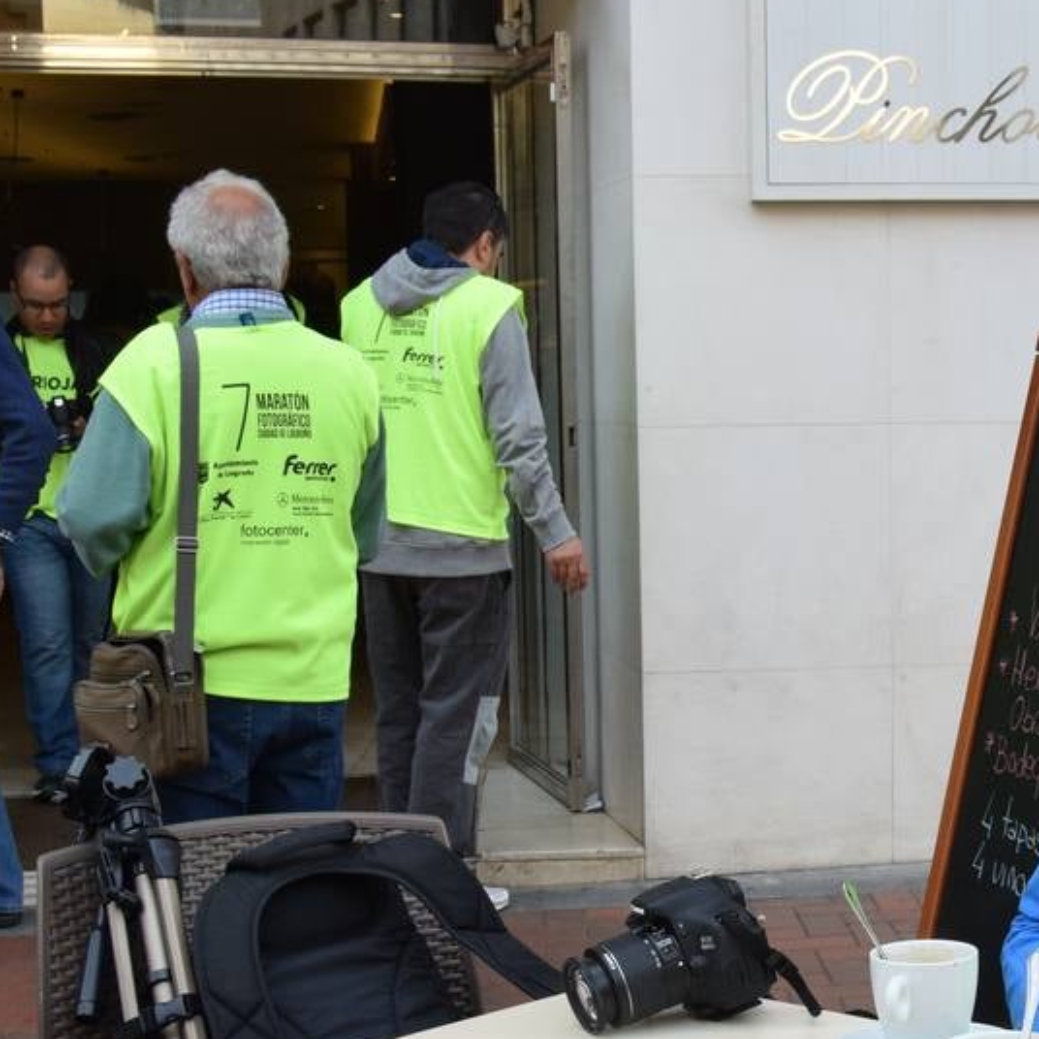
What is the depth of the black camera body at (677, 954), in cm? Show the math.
Opposite edges: (565, 990), (800, 970)
True size ≈ 26.3 cm
Apparent size = √((800 − 565)² + (990 − 970)²) = 236 px
Focal length ≈ 2190 px
Distance = focal length × true size / apparent size = 2190 × 26.3 / 236 = 244.1 cm
